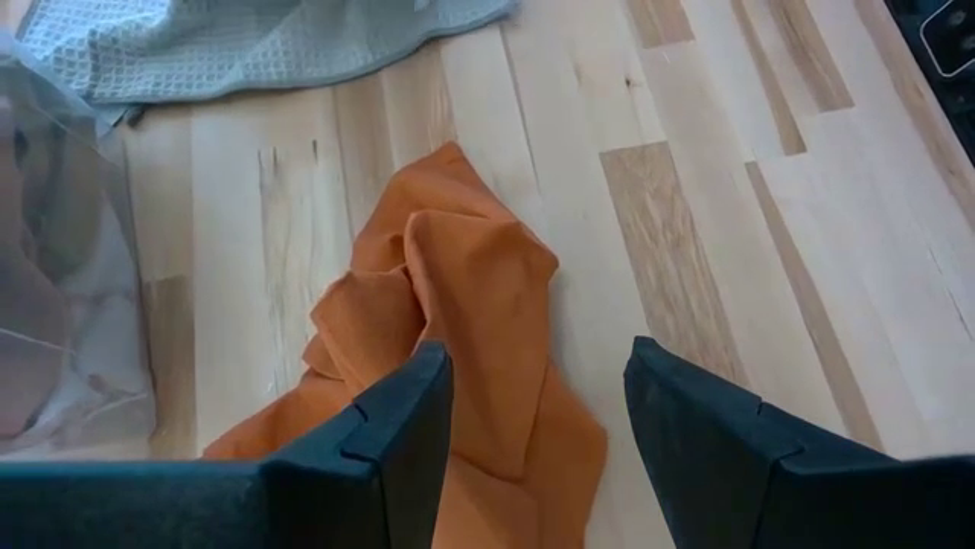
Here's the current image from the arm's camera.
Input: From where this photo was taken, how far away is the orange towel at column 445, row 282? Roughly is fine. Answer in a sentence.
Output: The range from the camera to the orange towel at column 445, row 282 is 216mm.
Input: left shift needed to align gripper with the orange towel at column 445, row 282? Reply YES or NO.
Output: YES
